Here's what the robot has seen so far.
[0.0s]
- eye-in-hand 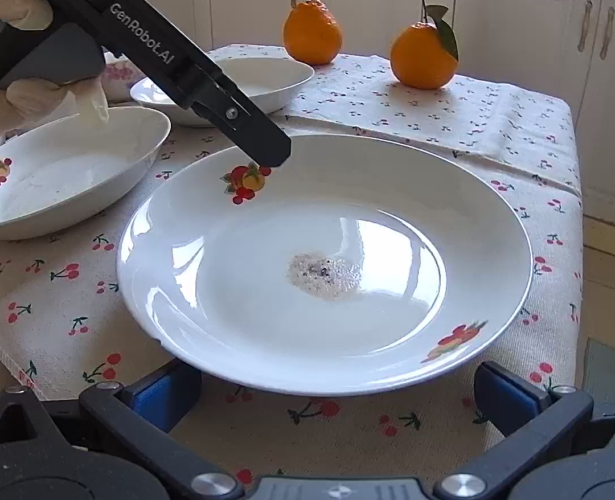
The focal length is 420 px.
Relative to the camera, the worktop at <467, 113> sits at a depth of 409mm.
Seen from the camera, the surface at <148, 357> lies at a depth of 165mm.
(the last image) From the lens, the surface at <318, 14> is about 506mm away.
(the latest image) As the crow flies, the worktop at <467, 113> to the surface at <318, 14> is 250mm.
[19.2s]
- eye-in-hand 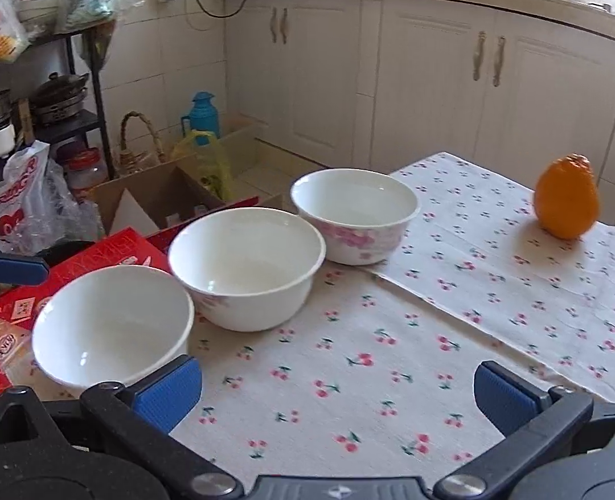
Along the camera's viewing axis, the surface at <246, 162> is 1840mm out.
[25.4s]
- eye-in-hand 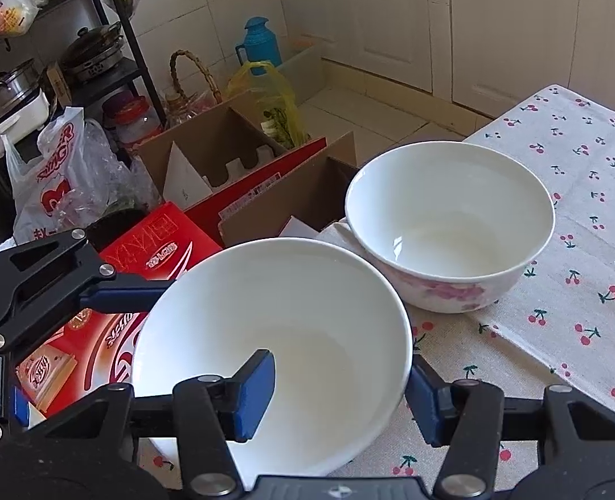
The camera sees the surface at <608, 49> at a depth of 708mm.
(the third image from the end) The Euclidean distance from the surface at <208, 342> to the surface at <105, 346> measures 55mm.
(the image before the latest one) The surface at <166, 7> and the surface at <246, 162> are 782mm apart.
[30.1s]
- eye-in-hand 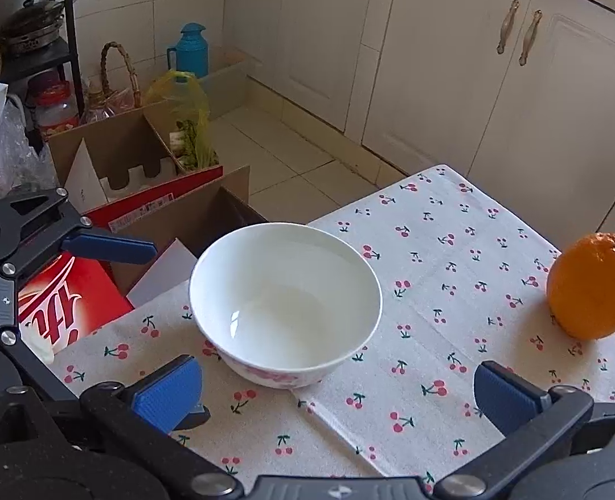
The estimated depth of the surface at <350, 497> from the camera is 51mm.
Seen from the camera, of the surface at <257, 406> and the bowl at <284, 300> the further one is the bowl at <284, 300>.
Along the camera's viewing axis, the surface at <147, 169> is 1012mm out.
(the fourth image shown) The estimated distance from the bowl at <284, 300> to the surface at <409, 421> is 117mm.
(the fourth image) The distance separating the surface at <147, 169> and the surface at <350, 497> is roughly 1072mm.
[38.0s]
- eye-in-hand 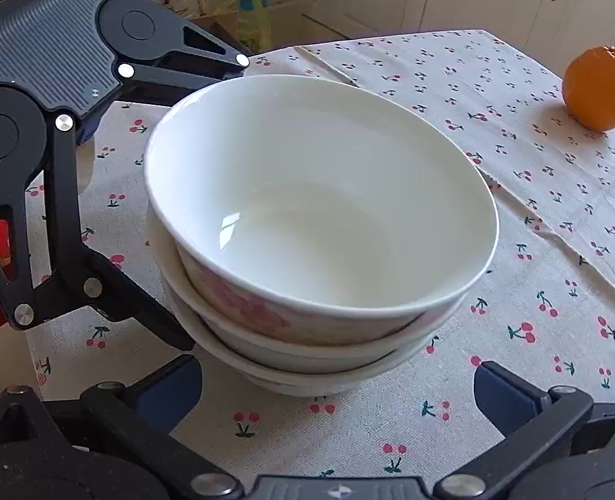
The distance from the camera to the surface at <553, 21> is 855mm.
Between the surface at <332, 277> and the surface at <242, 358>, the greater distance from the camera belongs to the surface at <332, 277>.
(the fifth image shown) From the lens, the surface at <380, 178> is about 171mm away.
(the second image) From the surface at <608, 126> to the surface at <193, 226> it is 1006mm.
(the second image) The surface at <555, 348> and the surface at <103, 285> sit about 350mm from each other.
